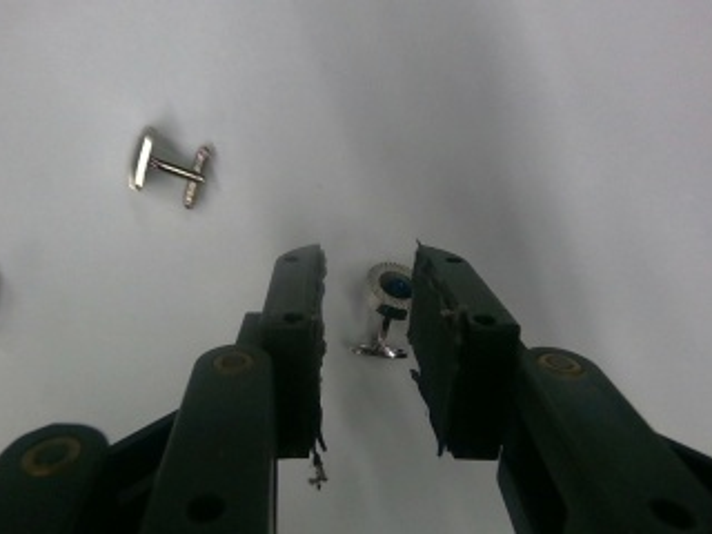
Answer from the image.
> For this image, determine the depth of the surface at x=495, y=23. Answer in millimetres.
143 millimetres
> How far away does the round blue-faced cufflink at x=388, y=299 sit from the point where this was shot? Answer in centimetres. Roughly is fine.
14 centimetres
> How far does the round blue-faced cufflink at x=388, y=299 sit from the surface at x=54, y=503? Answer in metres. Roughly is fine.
0.10 metres
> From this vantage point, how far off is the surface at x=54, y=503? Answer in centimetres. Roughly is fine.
5 centimetres
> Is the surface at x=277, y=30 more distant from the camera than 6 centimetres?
yes
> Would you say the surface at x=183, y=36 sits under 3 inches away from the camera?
no
